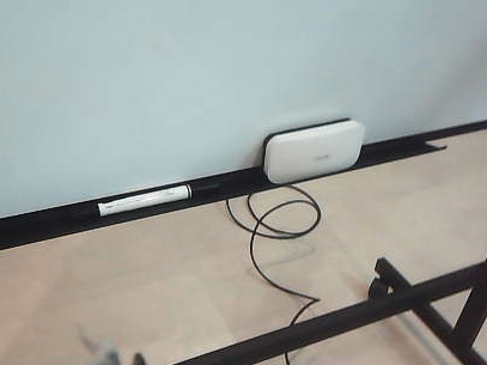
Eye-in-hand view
- From the whiteboard at x=14, y=41, how far is the white eraser block at x=323, y=148?
a) 73.0 cm
b) 37.1 cm
- b
- For my lab report, what is the width of the white eraser block at x=323, y=148?
a) 3.9 cm
b) 6.2 cm
- b
- Say the depth of the whiteboard at x=14, y=41.
a) 126.5 cm
b) 206.9 cm
c) 77.3 cm
d) 47.3 cm
- d
